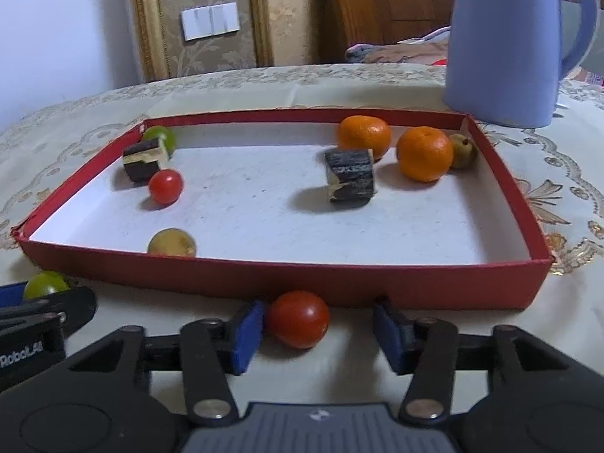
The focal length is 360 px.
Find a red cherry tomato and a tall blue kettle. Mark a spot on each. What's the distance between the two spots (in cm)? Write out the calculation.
Red cherry tomato: at (297, 317), depth ≈ 13.5 cm
Tall blue kettle: at (508, 65), depth ≈ 34.0 cm
Offset in the image plane ≈ 30.3 cm
Depth offset = 34.0 - 13.5 = 20.5 cm
Straight-line distance = sqrt(offset in the image plane^2 + depth offset^2) = sqrt(30.3^2 + 20.5^2) = 36.6 cm
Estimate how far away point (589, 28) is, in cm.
31.6
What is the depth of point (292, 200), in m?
0.255
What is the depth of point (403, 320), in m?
0.109
